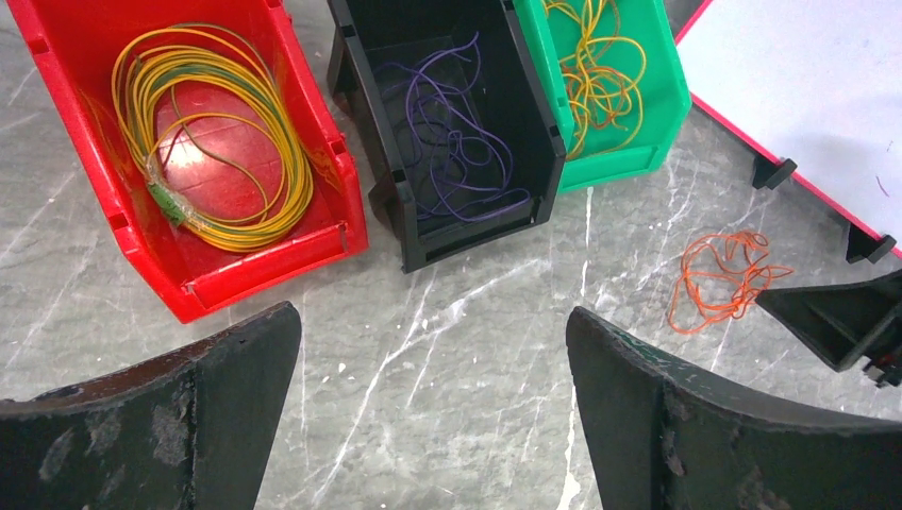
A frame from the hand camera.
- How much does the wrist need to advance for the fingertips to be even with the black bin at column 393, row 32 (centimetres)? Round it. Format: JSON
- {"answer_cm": 25}
- how far in front of the tool tip is the small red box at column 77, row 32, along the approach
(in centimetres) Round it. Format: JSON
- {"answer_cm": 16}
- Can you confirm the black bin at column 393, row 32 lies to the right of the end effector? Format: JSON
- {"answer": false}
- Is the gripper currently to the right of the small red box at column 77, row 32, so that it must move left? Format: JSON
- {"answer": true}
